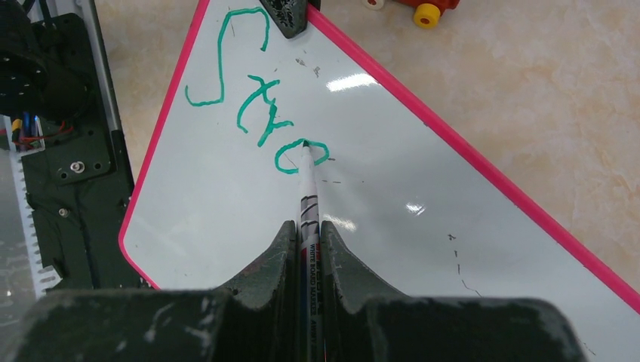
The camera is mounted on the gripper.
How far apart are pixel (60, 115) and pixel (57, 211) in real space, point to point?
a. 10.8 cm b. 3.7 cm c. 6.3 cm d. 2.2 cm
a
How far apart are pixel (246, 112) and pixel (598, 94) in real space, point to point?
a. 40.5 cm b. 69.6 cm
a
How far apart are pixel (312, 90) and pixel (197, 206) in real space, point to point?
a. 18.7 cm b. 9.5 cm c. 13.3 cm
c
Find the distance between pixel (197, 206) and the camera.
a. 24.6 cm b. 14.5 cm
a
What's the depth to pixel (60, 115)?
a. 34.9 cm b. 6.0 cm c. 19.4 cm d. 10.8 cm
a
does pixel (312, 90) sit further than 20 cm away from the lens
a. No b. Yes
a
